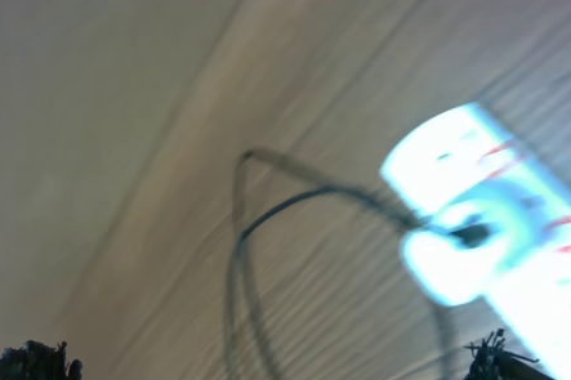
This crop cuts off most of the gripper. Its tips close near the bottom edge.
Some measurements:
find the forward offset of the socket near column 557, row 268 from the fingertips along the approach axis
(A) 3.1 inches (B) 2.1 inches (C) 4.6 inches
Answer:
(C) 4.6 inches
I need to line up with the socket near column 557, row 268. How far sideways?
(A) right: 5.9 inches (B) left: 5.9 inches
Answer:
(A) right: 5.9 inches
